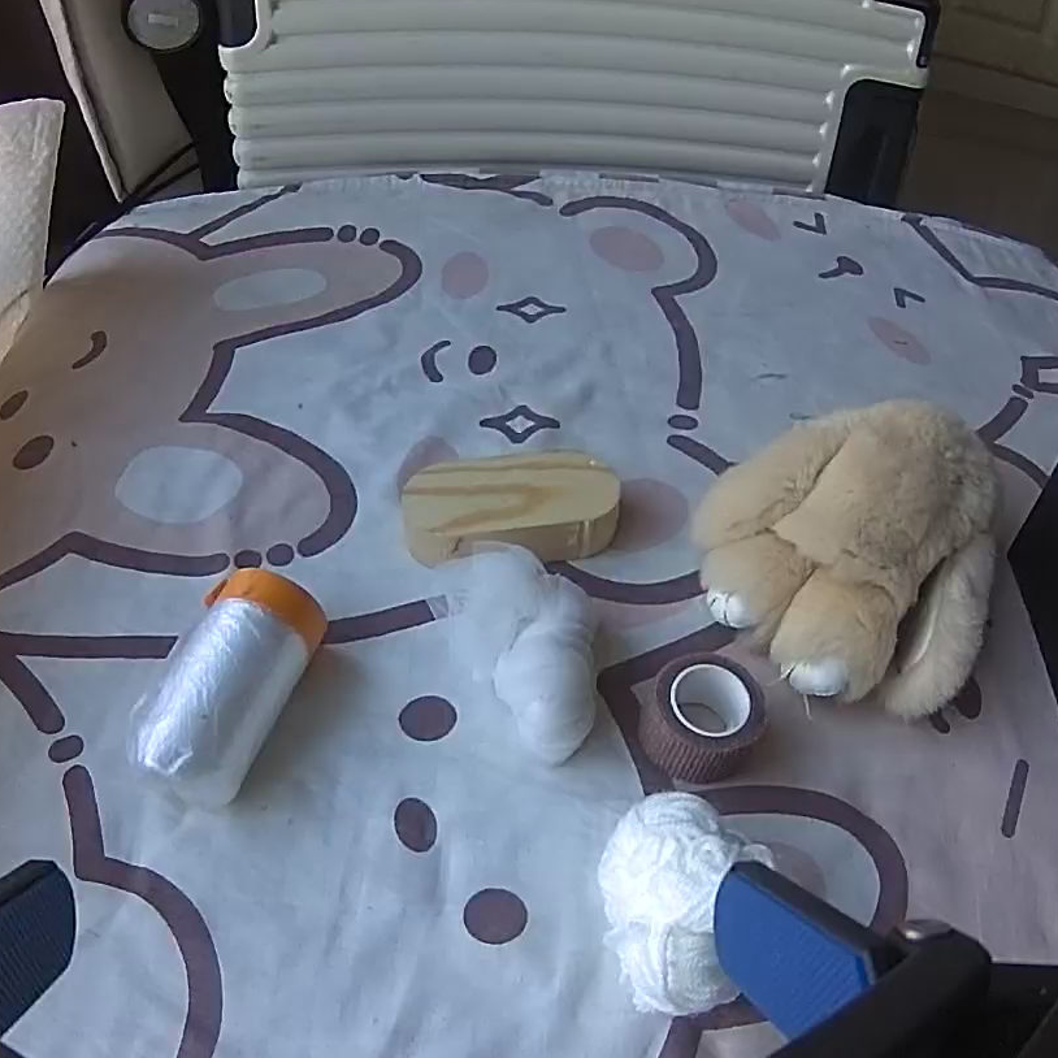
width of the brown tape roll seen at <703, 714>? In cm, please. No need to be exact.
about 4 centimeters

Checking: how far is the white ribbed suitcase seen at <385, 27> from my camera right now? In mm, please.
about 527 millimeters

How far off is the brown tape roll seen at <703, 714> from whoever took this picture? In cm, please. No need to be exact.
about 36 centimeters

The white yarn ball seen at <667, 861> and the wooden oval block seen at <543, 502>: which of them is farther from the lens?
the wooden oval block

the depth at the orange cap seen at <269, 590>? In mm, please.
about 361 millimeters

